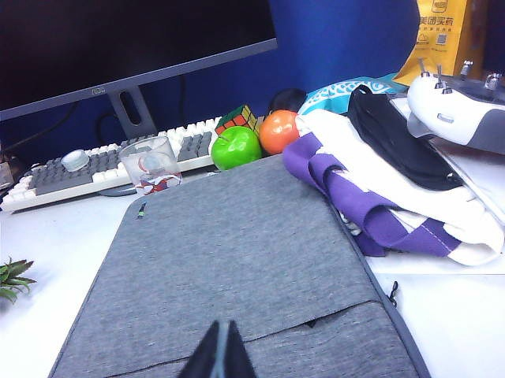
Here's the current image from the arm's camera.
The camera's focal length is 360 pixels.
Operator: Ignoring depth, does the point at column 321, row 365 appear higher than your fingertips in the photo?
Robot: no
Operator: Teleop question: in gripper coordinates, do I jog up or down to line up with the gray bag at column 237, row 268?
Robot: down
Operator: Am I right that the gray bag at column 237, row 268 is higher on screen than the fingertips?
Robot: yes
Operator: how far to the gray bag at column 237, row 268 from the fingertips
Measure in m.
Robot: 0.263 m
